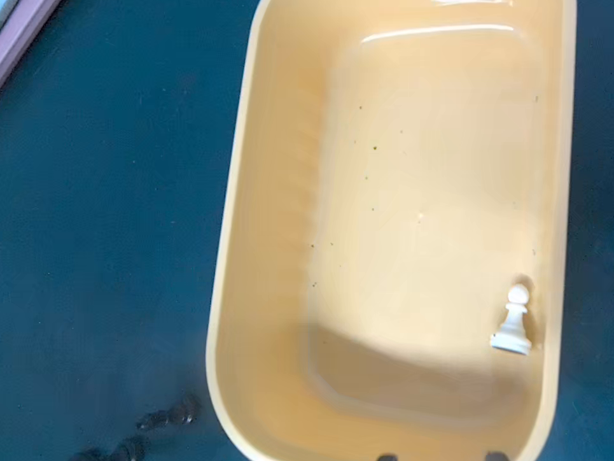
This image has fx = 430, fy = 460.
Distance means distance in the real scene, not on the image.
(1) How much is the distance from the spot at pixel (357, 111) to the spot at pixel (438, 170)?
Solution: about 0.066 metres
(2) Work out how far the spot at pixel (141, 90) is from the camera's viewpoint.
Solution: about 0.393 metres
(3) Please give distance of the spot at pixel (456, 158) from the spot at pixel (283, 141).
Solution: about 0.101 metres
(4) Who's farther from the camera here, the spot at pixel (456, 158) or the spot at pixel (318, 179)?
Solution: the spot at pixel (318, 179)
